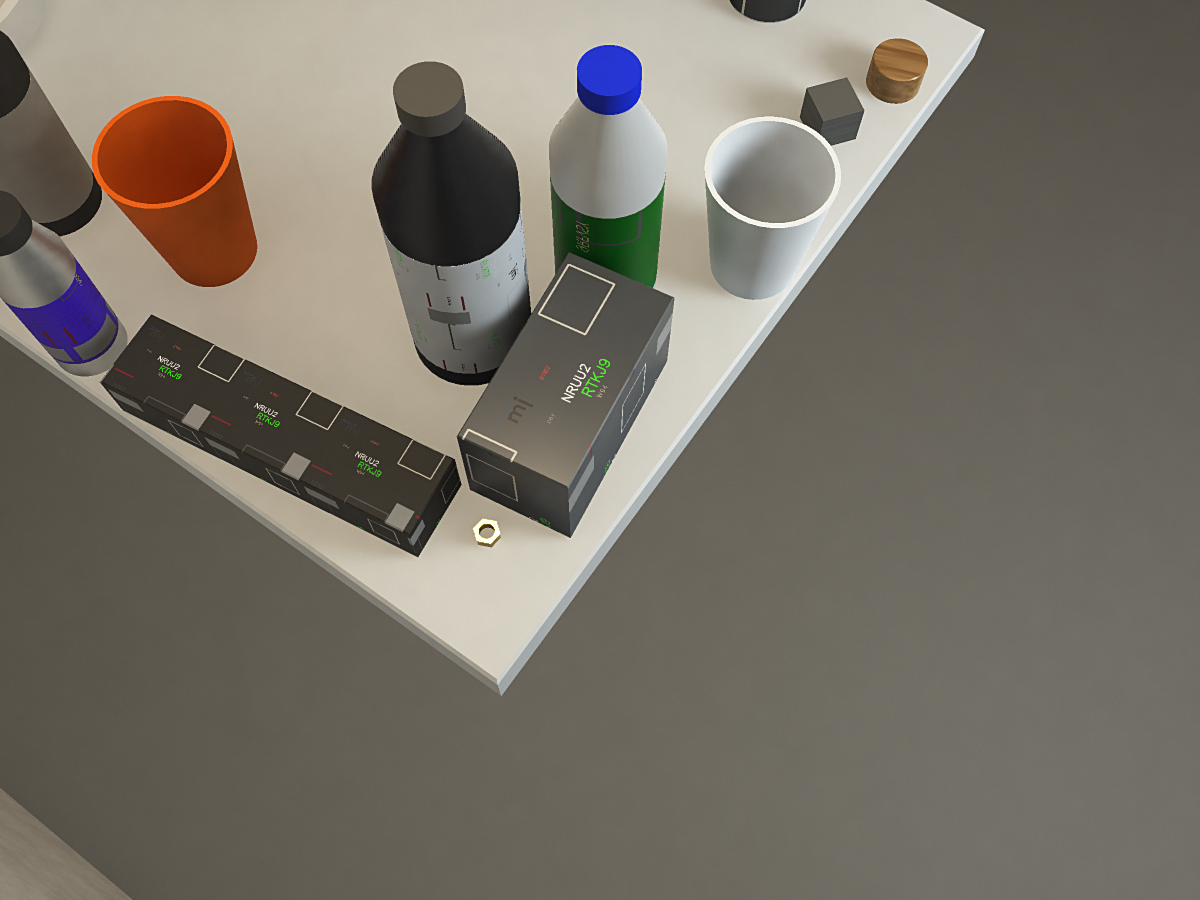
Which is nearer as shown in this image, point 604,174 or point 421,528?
point 604,174

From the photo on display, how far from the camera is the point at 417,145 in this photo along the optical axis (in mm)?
523

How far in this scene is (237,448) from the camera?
0.626 m

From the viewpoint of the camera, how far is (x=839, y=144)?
0.754 meters

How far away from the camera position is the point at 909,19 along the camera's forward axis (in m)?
0.797

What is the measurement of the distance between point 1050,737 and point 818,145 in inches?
37.03

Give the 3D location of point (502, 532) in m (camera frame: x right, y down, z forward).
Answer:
(-0.053, 0.045, 0.646)

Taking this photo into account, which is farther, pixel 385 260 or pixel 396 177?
pixel 385 260

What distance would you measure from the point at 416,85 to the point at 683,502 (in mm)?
996

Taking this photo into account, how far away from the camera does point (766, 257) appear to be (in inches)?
25.74

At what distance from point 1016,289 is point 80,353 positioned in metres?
1.265

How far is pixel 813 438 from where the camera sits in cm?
149.8

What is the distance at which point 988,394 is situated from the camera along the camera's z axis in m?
1.525

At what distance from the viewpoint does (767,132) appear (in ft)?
2.154

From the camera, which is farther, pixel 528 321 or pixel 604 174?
pixel 528 321

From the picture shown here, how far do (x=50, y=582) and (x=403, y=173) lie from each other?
108.5cm

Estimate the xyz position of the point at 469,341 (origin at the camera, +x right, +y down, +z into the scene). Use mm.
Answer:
(-70, -58, 636)
